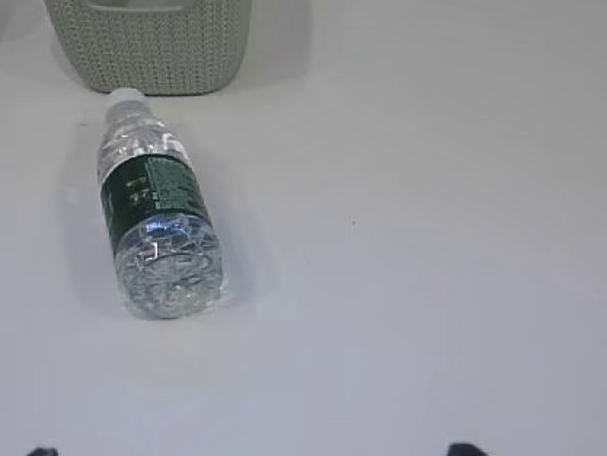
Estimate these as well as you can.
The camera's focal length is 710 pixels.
Input: Jaw opening for the bottle? No need to be exact.
Output: 2 in
Input: closest to cam between the bottle and the basket?
Output: the bottle
